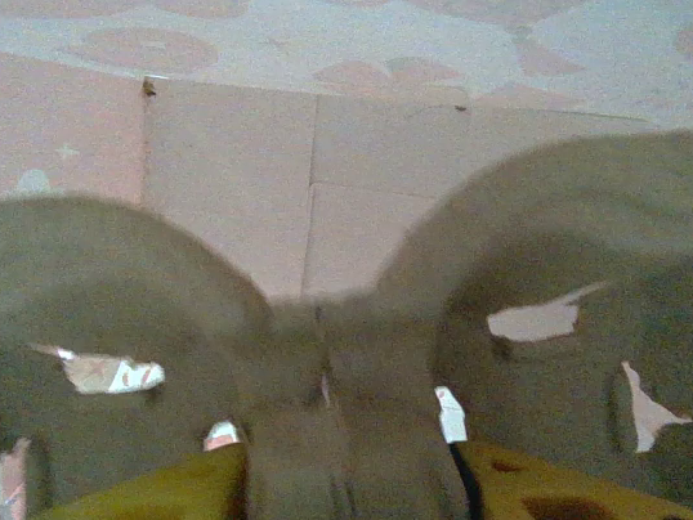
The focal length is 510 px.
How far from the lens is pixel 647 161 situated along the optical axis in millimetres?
70

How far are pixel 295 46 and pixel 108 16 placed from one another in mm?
76

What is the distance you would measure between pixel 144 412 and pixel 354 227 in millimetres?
135

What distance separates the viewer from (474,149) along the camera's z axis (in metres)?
0.209

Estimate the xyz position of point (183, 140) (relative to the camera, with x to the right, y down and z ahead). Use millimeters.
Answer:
(-69, -50, 215)

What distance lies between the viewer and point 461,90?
0.668 feet

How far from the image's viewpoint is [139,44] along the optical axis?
0.207 meters

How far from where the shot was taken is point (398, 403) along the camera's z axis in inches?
2.61

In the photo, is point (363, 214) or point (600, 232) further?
point (363, 214)

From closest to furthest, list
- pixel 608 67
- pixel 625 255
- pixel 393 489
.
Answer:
pixel 393 489
pixel 625 255
pixel 608 67

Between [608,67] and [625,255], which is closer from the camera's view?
[625,255]

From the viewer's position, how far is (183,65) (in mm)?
208

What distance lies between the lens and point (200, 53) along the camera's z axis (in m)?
0.207

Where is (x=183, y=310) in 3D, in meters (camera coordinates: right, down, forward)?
(-0.023, 0.007, 0.070)

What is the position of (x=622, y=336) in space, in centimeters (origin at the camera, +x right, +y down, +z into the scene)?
(5.8, 1.6, 10.6)

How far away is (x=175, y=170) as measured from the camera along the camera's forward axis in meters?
0.218

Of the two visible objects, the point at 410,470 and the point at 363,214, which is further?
the point at 363,214

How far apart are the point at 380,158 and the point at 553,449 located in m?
0.141

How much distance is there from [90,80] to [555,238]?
20.6 cm

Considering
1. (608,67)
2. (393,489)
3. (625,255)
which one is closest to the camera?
(393,489)

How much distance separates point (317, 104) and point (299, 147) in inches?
0.73

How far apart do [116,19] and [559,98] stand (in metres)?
0.179

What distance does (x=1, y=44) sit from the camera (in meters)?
0.211
